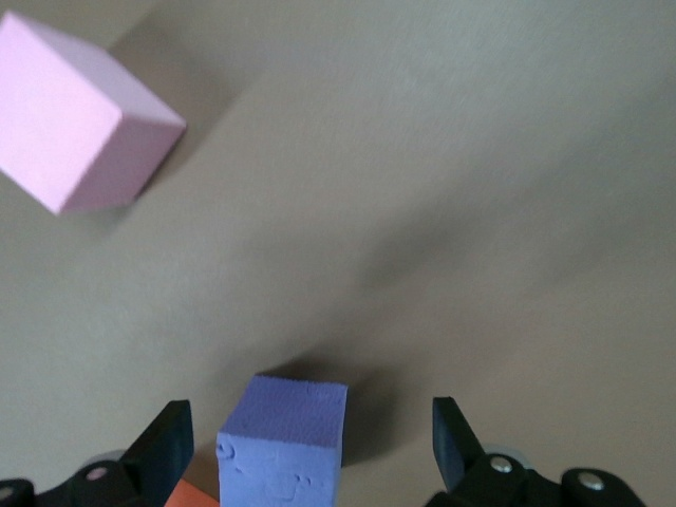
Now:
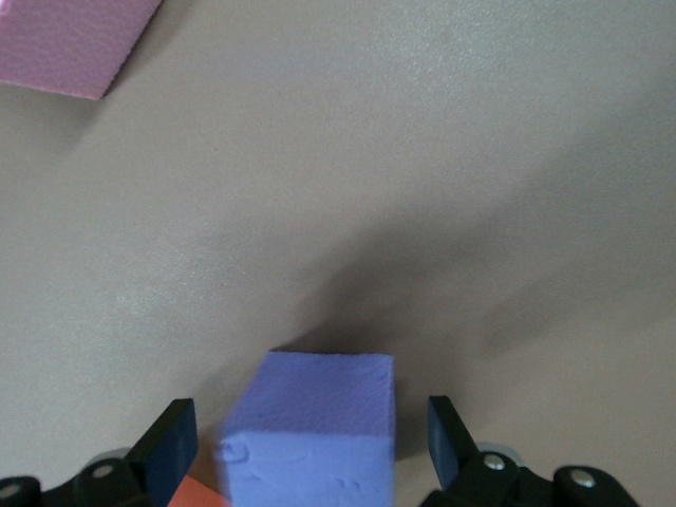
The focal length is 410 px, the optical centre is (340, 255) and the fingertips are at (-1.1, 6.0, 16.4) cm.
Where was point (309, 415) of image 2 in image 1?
[279, 429]
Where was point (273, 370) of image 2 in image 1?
[256, 391]
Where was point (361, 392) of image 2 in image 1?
[319, 413]
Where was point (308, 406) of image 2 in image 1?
[280, 421]
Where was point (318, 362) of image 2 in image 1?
[291, 387]
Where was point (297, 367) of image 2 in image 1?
[275, 390]
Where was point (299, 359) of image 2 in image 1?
[277, 383]
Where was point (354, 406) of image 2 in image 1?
[312, 423]
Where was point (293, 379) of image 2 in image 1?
[270, 400]
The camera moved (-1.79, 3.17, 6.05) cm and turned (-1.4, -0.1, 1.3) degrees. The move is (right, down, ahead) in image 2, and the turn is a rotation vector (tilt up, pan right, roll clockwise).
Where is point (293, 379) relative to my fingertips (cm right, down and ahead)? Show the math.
Match in image 1: (270, 400)
Lens distortion: small
Corrected for the turn = (270, 400) rotated by (1.4, 0.1, -1.3) degrees = (274, 390)
Shift in x = 274 − 293 = -19 px
Pixels from centre = 274 − 340 = -66 px
Depth = (focal length × move right − pixels from centre × move ahead) / shift = (410 × (-1.79) − (-66) × 6.05) / (-19) = (-733.9 − (-399.3)) / (-19) = -334.6 / (-19) = 17.6 cm
Right of the camera = (x − centre x) × depth / focal length = (293 − 340) × 17.6 / 410 = -2.0 cm
Down from the camera = (y − centre y) × depth / focal length = (379 − 255) × 17.6 / 410 = 5.3 cm
From the fingertips = (right, down, depth) − fingertips = (-2.0, 5.3, 17.6) − (-1.1, 6.0, 16.4) = (-0.9, -0.7, 1.2) cm
Between the fingers? maybe
